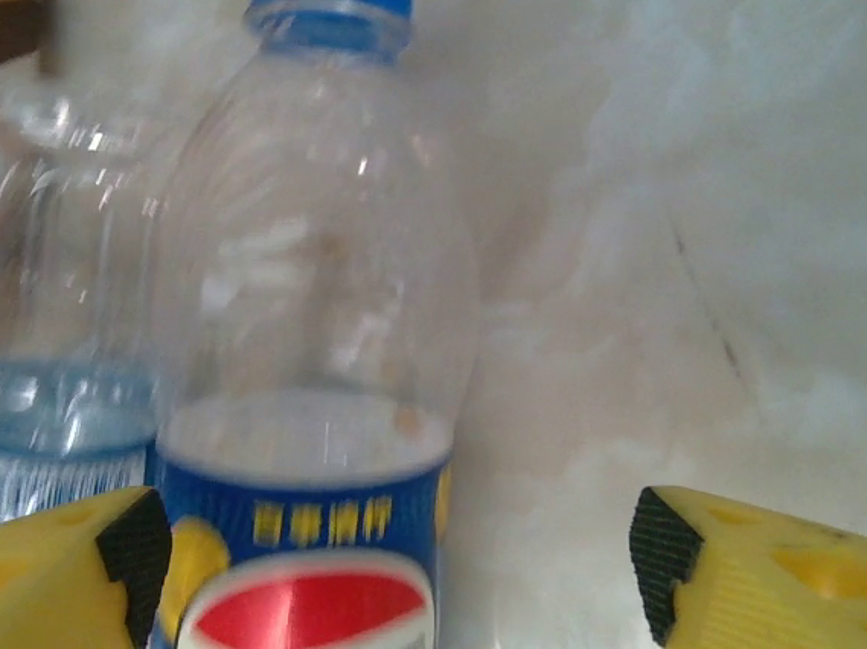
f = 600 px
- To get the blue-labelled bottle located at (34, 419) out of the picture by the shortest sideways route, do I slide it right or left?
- left
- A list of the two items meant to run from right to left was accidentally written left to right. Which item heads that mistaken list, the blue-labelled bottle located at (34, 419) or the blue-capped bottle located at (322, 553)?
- the blue-labelled bottle
